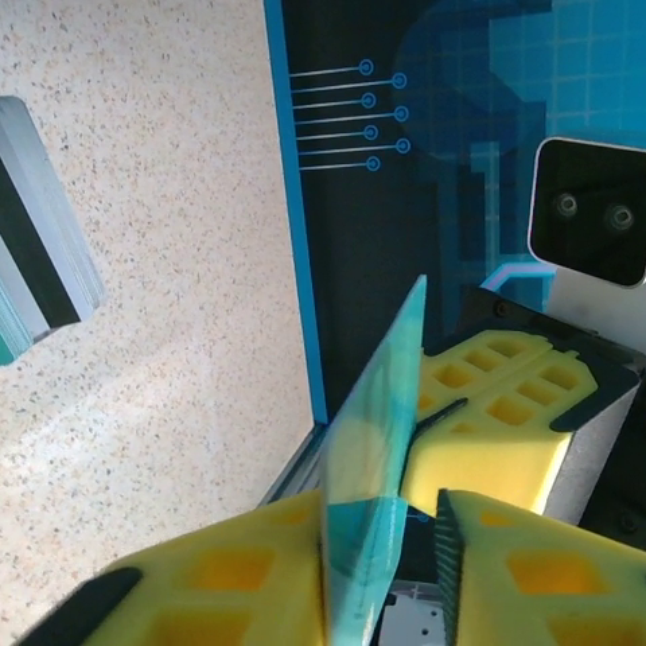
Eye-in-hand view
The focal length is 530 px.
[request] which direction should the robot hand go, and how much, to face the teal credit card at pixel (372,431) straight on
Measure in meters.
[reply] left 0.003 m; up 0.020 m
